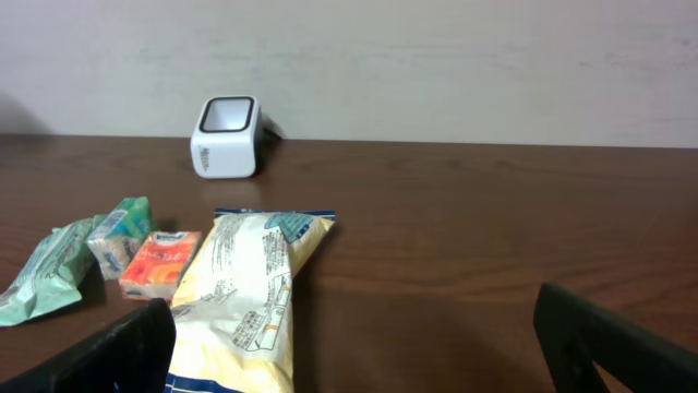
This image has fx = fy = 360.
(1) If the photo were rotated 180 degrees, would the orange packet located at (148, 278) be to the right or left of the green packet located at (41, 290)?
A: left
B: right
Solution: A: left
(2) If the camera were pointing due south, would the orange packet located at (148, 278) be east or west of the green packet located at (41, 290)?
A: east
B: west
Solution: B: west
